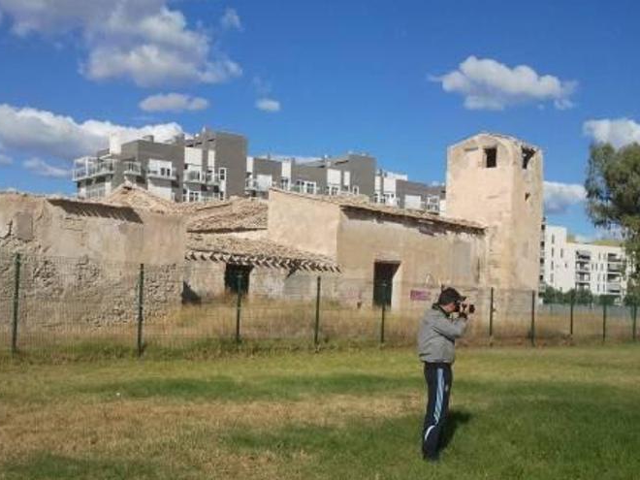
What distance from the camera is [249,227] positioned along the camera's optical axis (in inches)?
1331

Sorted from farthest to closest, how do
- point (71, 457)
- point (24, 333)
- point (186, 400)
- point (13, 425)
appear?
point (24, 333), point (186, 400), point (13, 425), point (71, 457)

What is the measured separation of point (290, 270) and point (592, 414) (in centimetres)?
1758

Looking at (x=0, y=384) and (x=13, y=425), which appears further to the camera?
(x=0, y=384)

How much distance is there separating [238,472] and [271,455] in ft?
2.55

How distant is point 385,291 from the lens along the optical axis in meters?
22.6

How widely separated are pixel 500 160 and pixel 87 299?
21.1 m

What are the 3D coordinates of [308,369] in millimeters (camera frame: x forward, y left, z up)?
(16658, 226, -2609)

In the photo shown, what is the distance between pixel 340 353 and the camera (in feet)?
68.1

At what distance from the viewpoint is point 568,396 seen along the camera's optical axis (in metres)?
13.8

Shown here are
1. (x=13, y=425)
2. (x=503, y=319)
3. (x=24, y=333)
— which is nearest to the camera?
(x=13, y=425)

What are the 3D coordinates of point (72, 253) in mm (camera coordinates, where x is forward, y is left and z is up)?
(20783, 6266, -344)

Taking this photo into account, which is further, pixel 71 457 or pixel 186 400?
pixel 186 400

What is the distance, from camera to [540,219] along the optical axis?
37766mm

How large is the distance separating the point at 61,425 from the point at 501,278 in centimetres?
2874

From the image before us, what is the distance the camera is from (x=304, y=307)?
845 inches

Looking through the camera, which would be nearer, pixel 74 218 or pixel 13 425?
pixel 13 425

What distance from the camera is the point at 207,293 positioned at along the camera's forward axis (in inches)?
986

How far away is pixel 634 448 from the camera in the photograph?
9.48 m

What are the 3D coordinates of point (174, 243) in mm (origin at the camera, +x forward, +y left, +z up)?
(23202, 4104, -109)

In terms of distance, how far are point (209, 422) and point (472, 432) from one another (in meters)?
3.17

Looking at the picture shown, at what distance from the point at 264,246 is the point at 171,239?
623 centimetres

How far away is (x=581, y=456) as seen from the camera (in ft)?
29.8
